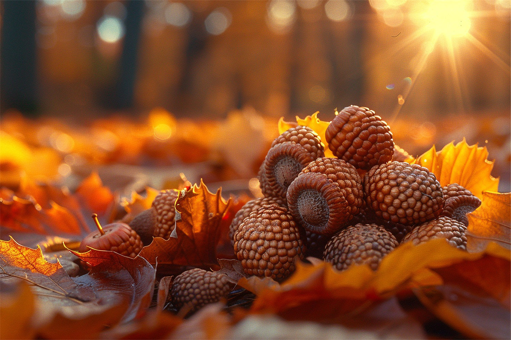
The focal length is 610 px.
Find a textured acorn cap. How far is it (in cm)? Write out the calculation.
Location: (403, 193)
Endpoints: (364, 182), (442, 204)
Span in pixels = √((442 - 364)² + (204 - 182)²) = 81 px
Actual span ≈ 2.3 cm
Depth = focal length · actual span / span in pixels = 610 · 2.3 / 81 = 17.3 cm
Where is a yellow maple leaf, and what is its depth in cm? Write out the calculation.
Location: (461, 167)
Endpoints: (423, 153), (497, 179)
Span in pixels = √((497 - 423)² + (179 - 153)²) = 78 px
Actual span ≈ 2.7 cm
Depth = focal length · actual span / span in pixels = 610 · 2.7 / 78 = 21.1 cm
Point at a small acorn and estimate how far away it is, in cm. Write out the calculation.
Location: (325, 196)
Endpoints: (301, 225), (351, 165)
Span in pixels = √((351 - 301)² + (225 - 165)²) = 78 px
Actual span ≈ 2.2 cm
Depth = focal length · actual span / span in pixels = 610 · 2.2 / 78 = 17.2 cm
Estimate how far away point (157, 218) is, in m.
0.21
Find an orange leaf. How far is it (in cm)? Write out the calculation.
Location: (191, 232)
Endpoints: (163, 272), (220, 187)
Span in pixels = √((220 - 163)² + (272 - 187)²) = 102 px
Actual span ≈ 3.3 cm
Depth = focal length · actual span / span in pixels = 610 · 3.3 / 102 = 19.7 cm
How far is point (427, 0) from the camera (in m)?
0.22
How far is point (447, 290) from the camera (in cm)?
15.4
